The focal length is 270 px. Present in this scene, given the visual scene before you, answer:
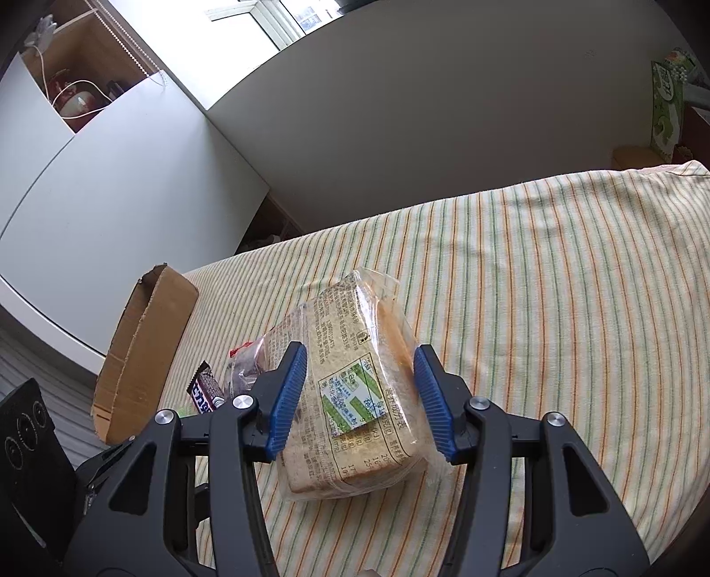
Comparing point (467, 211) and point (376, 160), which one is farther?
point (376, 160)

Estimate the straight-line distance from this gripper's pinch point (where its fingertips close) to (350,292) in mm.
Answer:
32

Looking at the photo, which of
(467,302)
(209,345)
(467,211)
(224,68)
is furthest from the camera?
(224,68)

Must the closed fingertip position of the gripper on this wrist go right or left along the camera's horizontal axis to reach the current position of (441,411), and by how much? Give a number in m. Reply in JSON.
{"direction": "right", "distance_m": 0.025}

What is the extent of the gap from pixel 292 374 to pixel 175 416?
0.046 meters

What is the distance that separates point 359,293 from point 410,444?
75 millimetres

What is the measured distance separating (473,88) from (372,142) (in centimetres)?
26.6

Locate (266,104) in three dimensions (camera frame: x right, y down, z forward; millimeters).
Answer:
(-212, -415, 526)

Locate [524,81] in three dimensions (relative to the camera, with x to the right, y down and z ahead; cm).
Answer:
(33.2, -39.4, 35.5)

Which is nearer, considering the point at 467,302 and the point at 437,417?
the point at 437,417

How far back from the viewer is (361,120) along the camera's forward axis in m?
0.534

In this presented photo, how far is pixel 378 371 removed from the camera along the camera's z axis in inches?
4.24

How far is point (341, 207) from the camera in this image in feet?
2.556

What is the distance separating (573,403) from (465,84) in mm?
559

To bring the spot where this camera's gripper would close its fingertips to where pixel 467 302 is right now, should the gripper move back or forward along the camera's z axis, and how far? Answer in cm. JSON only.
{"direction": "forward", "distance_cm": 1.9}

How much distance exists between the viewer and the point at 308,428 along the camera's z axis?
0.368 feet

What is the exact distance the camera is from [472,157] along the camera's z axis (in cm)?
54.5

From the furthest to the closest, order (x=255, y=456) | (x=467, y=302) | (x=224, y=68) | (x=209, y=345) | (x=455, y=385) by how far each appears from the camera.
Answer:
1. (x=224, y=68)
2. (x=209, y=345)
3. (x=467, y=302)
4. (x=455, y=385)
5. (x=255, y=456)

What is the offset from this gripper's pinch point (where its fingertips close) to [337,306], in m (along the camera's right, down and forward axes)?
(-0.010, -0.023, 0.007)

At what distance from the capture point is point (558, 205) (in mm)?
143

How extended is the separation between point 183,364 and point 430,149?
0.618 m

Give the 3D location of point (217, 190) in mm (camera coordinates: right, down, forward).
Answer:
(-354, -229, 605)

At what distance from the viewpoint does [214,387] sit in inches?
7.69

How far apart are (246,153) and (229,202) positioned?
0.497ft

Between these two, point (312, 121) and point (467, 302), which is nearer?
point (467, 302)

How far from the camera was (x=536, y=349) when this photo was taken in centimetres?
11.3

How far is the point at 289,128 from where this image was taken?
1.893 ft
